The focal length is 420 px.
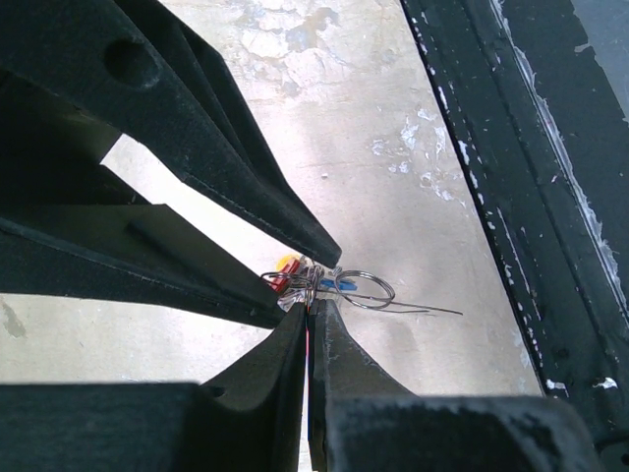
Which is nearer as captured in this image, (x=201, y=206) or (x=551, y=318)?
(x=551, y=318)

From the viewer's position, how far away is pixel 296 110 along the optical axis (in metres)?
0.34

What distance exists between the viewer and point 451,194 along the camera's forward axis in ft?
0.98

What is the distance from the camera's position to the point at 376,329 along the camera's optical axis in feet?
0.96

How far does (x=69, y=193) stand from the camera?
0.351 feet

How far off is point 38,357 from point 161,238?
11.69 inches

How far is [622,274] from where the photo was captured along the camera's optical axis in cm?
25.9

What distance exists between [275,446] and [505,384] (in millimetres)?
253

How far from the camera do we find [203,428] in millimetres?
38

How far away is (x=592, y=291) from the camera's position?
26.3 cm

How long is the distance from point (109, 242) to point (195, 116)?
38 mm

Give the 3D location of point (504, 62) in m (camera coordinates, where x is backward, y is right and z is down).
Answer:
(-0.305, 0.141, -0.129)

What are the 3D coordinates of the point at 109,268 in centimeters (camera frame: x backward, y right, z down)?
(-9.9, -4.7, 0.8)

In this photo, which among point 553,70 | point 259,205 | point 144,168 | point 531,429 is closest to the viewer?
point 531,429

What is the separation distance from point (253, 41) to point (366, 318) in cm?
24.5

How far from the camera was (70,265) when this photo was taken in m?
0.09

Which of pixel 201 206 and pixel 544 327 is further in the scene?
pixel 201 206
